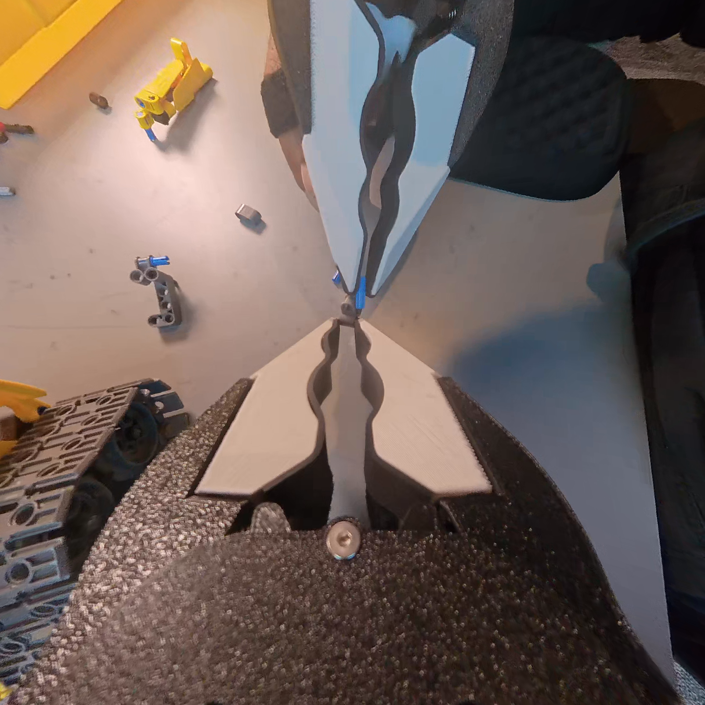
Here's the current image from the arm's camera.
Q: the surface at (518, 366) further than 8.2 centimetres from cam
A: Yep.
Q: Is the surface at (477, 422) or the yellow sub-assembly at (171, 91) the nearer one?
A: The surface at (477, 422).
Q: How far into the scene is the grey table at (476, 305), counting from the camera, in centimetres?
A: 18.7 centimetres.
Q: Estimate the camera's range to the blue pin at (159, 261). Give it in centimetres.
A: 16.6 centimetres.
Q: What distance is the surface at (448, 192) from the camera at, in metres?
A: 0.206 metres.
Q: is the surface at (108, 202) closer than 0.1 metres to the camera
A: Nope.
